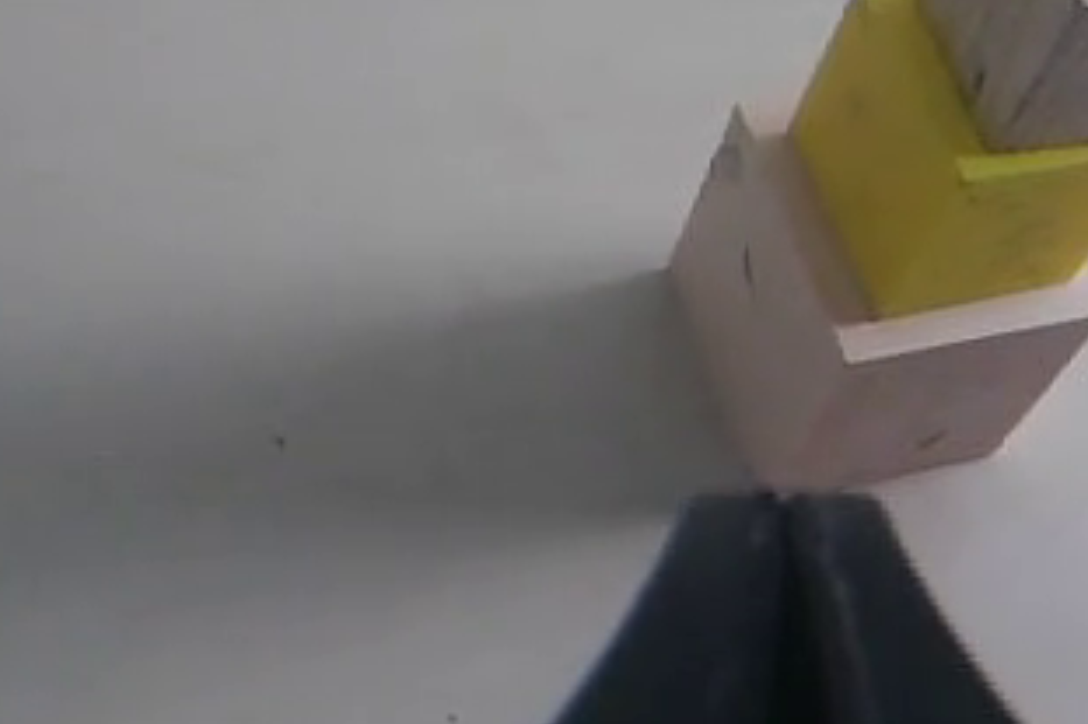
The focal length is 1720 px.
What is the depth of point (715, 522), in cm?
11.0
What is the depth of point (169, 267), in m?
0.463
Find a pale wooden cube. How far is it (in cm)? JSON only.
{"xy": [837, 396], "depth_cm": 42.5}
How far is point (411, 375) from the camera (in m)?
0.464
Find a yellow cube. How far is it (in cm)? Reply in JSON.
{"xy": [946, 222], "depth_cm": 39.0}
